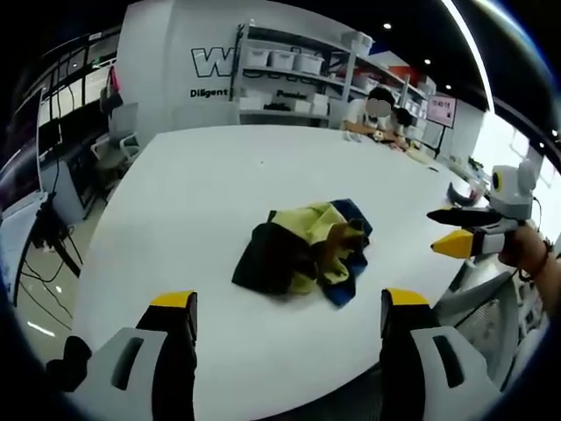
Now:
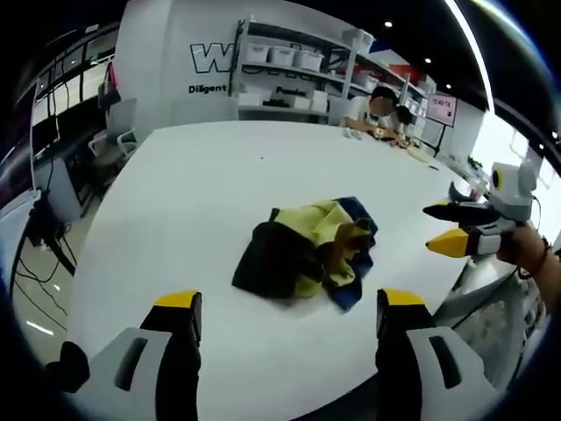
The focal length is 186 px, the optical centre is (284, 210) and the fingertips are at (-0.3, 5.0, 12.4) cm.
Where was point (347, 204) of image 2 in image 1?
[342, 206]
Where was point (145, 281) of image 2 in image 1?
[148, 280]
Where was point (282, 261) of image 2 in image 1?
[278, 259]
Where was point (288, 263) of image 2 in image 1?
[284, 261]
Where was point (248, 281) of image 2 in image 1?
[247, 279]
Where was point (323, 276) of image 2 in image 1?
[316, 274]
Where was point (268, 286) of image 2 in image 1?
[267, 284]
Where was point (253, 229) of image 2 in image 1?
[253, 230]
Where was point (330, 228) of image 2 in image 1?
[323, 228]
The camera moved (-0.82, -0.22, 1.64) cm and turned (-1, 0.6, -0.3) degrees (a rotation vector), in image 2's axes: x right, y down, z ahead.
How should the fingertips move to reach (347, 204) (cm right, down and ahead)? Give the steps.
Same point in image 1: (342, 206)
Lens distortion: small
Without the rotation = (342, 206) rotated by (1, -0.6, 0.3) degrees = (340, 203)
Disparity in x = 340 - 347 = -7 px, too small to triangulate
Estimated depth: about 31.8 cm
Right of the camera: about 11.2 cm
Down from the camera: about -1.0 cm
Offset = (right, down, depth) - fingertips = (11.2, -1.0, 31.8) - (-0.3, 5.0, 12.4) = (11.5, -6.0, 19.4) cm
Between the fingers? no
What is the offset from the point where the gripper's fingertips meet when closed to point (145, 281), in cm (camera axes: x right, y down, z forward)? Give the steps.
Same point in image 1: (148, 280)
Lens distortion: too large to triangulate
Estimated depth: about 20.1 cm
Right of the camera: about -20.5 cm
Down from the camera: about 10.5 cm
Offset = (right, down, depth) - fingertips = (-20.5, 10.5, 20.1) - (-0.3, 5.0, 12.4) = (-20.2, 5.5, 7.7) cm
Between the fingers? no
